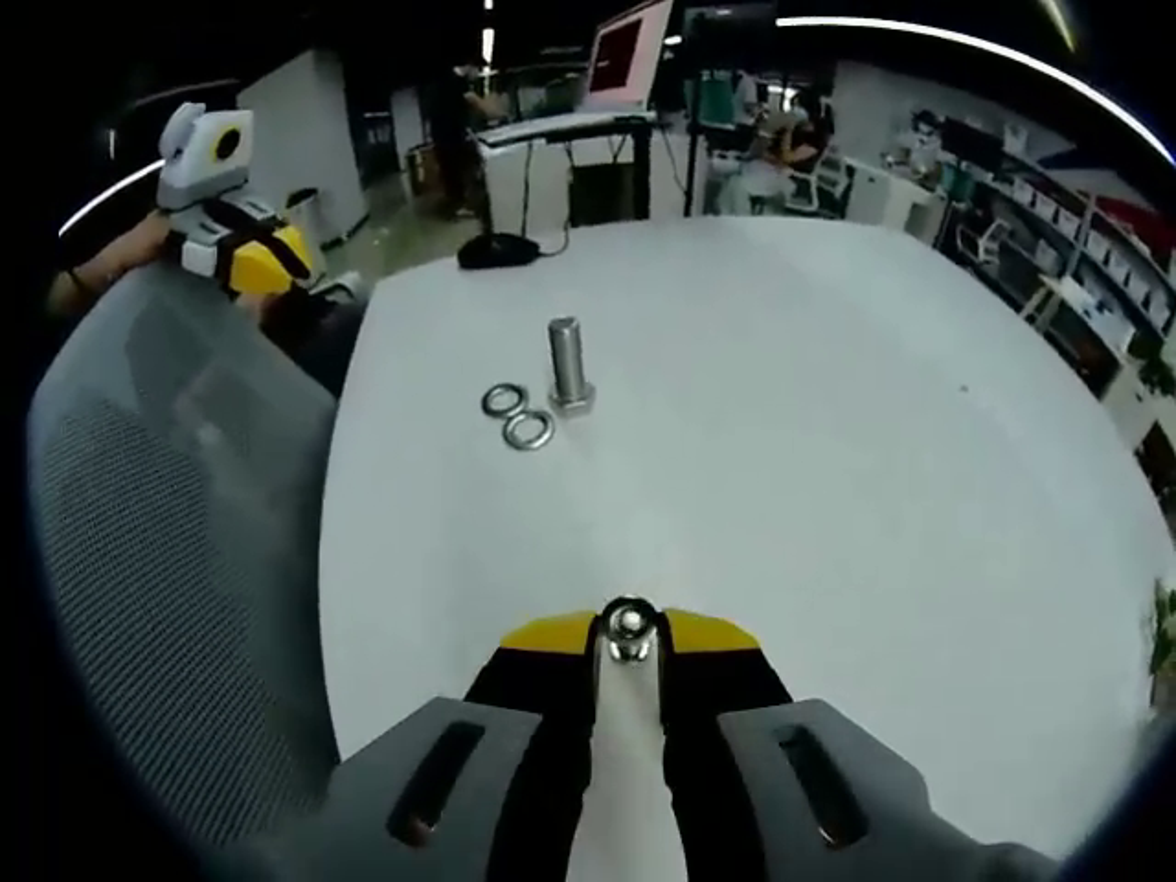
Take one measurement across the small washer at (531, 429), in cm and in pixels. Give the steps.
Physical size ≈ 3.6 cm
Edge pixels: (502, 429), (554, 429)
Size in pixels = 554 − 502 = 52 px
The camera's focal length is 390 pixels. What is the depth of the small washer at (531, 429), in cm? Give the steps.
Depth = focal length × physical size / size in pixels = 390 × 3.6 / 52 = 27.0 cm
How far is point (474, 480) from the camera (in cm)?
23.3
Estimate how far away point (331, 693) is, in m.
0.135
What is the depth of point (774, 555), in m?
0.197
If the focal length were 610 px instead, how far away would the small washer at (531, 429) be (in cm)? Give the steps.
Depth = focal length × physical size / size in pixels = 610 × 3.6 / 52 = 42.2 cm
